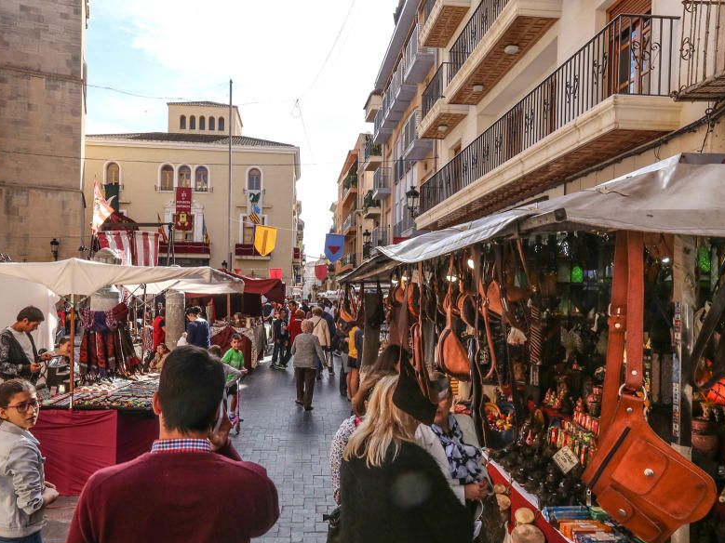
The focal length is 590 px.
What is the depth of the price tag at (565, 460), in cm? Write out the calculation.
Endpoints: (558, 450), (573, 469)
Real size ~ 20.6 cm
Apparent size = sqrt((573 - 558)**2 + (469 - 450)**2) = 24 px
Depth = focal length * real size / apparent size = 590 * 20.6 / 24 = 506.4 cm
